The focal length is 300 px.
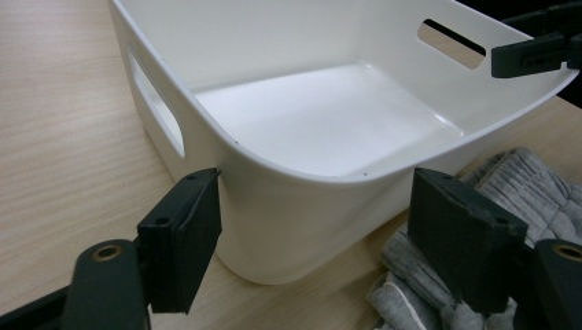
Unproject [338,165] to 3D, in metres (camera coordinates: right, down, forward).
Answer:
(0.036, 0.000, 0.226)

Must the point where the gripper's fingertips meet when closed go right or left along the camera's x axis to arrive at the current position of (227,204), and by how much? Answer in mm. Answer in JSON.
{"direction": "left", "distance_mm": 31}

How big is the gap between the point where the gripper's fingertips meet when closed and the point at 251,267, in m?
0.053

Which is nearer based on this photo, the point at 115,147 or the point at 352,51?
the point at 115,147

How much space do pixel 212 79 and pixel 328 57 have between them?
0.135 m

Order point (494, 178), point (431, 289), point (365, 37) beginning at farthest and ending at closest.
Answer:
1. point (365, 37)
2. point (494, 178)
3. point (431, 289)

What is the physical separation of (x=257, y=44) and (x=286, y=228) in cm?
21.7

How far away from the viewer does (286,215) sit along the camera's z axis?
0.090 m

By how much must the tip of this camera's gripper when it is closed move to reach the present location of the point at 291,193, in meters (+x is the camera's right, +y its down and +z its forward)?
(-0.009, 0.000, -0.032)

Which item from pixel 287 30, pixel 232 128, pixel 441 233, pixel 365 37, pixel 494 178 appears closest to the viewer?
pixel 441 233

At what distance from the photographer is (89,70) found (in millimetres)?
248

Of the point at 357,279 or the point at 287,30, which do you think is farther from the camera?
the point at 287,30

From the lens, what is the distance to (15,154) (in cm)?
17.8

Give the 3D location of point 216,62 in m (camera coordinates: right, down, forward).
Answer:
(-0.064, -0.088, 0.254)

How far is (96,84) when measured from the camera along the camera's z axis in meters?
0.237

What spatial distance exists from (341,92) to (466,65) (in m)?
0.266

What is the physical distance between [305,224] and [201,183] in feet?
0.115

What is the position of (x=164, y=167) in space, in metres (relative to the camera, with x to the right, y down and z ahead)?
(-0.083, 0.001, 0.194)

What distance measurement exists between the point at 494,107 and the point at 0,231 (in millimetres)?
350

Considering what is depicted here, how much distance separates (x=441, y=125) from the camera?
0.292 m

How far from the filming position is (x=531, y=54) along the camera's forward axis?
204 millimetres

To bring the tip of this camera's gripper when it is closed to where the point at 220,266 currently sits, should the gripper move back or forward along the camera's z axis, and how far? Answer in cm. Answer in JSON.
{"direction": "forward", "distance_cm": 4.3}

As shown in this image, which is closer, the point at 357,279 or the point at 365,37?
the point at 357,279

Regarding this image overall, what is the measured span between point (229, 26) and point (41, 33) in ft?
0.584

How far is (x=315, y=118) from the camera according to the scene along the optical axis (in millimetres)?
259

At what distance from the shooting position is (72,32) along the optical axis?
0.282 meters

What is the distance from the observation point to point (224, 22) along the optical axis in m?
0.241
